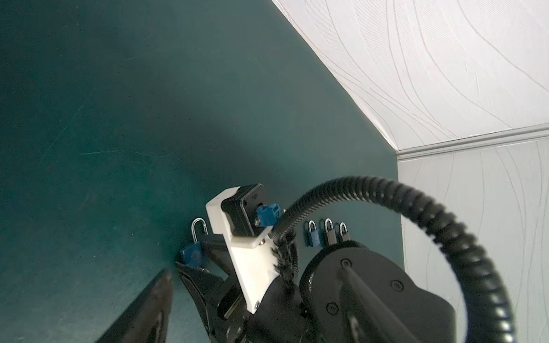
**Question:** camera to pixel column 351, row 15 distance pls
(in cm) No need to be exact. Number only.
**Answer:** 50

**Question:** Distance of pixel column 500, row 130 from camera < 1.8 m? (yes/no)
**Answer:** Yes.

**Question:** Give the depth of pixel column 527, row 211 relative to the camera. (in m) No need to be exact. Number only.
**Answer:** 0.71

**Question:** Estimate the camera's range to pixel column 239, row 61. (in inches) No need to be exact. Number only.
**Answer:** 15

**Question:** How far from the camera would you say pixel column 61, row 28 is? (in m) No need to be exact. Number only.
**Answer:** 0.21

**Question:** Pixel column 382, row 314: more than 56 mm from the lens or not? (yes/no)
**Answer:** Yes.

